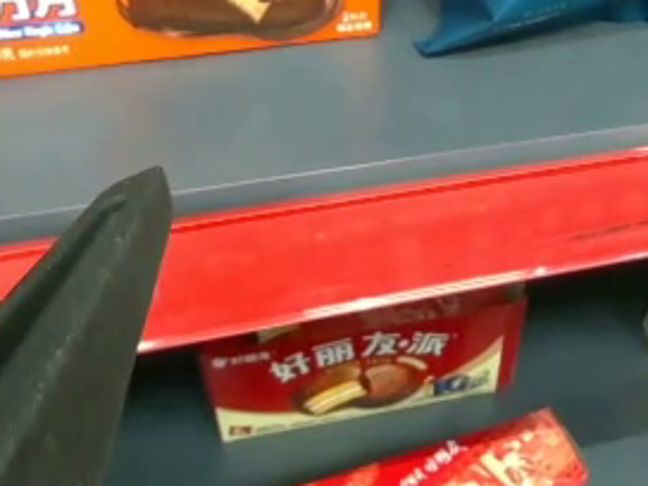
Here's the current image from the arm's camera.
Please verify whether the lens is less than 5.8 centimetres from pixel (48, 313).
nope
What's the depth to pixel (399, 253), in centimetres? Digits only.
26.2
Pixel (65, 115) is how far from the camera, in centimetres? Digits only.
28.2
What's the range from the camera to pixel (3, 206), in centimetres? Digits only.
24.8
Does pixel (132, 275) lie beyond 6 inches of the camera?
nope
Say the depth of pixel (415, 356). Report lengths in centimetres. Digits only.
63.9
